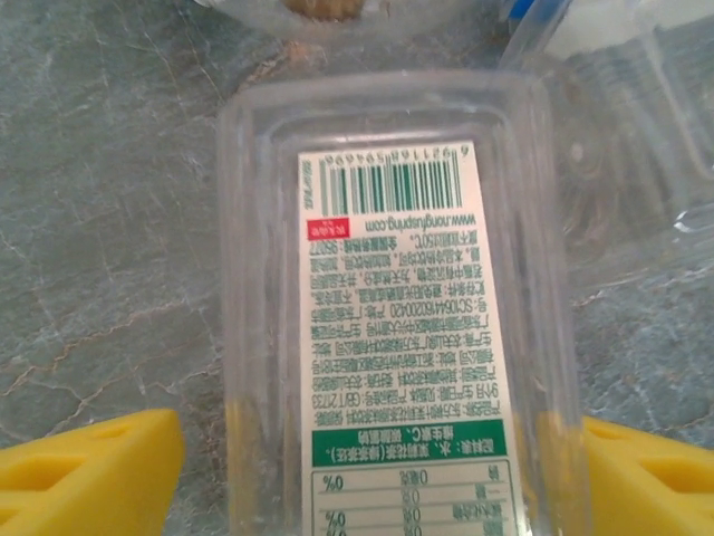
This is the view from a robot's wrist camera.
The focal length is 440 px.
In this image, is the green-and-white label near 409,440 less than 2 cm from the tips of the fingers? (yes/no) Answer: No.
